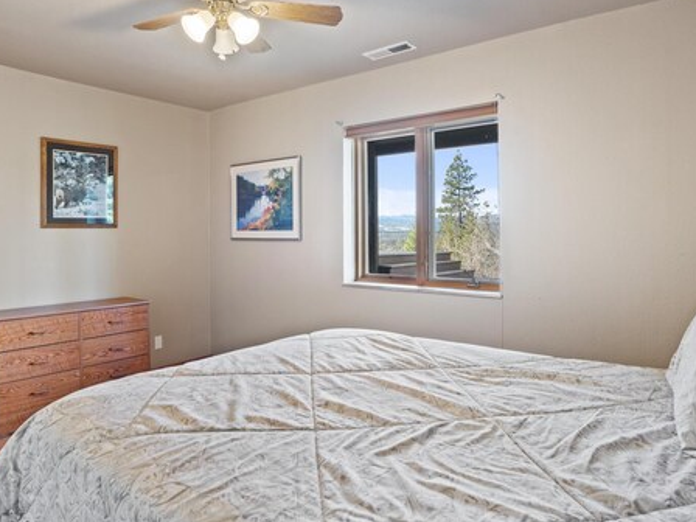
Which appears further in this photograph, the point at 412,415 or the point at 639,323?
the point at 639,323

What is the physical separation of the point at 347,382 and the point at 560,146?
1929mm

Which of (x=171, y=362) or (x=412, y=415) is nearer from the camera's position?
(x=412, y=415)

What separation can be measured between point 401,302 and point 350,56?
5.75 feet

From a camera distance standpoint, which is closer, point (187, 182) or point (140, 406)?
point (140, 406)

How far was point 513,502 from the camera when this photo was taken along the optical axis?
98 centimetres

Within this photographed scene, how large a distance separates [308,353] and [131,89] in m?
3.05

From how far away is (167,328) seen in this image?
447cm

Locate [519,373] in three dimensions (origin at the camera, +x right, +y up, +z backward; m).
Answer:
(0.65, -0.42, -1.82)

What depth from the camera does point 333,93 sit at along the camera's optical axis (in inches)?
148

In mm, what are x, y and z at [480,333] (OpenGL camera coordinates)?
(855, -460, -3089)

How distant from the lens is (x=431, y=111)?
10.7 ft

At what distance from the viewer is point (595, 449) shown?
119 cm

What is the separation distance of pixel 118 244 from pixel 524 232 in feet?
10.7

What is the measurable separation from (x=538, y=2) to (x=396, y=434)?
7.56 feet

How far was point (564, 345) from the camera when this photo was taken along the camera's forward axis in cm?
278

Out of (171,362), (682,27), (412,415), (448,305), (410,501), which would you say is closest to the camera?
(410,501)

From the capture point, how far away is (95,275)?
3975mm

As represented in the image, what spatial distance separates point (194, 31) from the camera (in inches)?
82.0

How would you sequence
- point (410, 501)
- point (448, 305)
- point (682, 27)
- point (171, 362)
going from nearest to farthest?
point (410, 501) → point (682, 27) → point (448, 305) → point (171, 362)

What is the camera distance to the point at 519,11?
2544mm

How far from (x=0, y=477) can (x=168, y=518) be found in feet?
2.94

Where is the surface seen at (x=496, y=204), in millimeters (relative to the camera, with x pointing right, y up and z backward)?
(982, 378, -3137)
